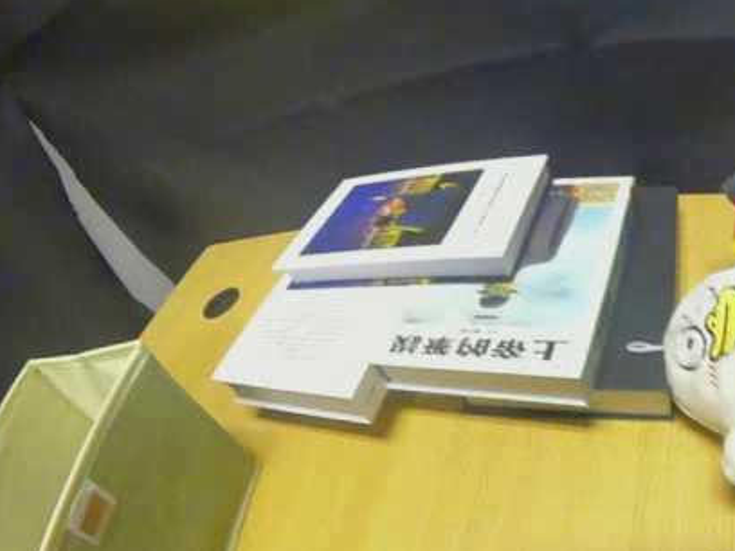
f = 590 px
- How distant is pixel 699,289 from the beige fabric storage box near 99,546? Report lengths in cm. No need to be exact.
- 45 cm
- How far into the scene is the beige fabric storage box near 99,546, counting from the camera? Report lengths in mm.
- 330 mm
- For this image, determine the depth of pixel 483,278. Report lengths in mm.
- 464 mm
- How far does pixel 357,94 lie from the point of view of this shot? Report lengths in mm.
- 728 mm
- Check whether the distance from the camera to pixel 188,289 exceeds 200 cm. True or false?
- false
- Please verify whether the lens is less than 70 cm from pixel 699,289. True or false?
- true
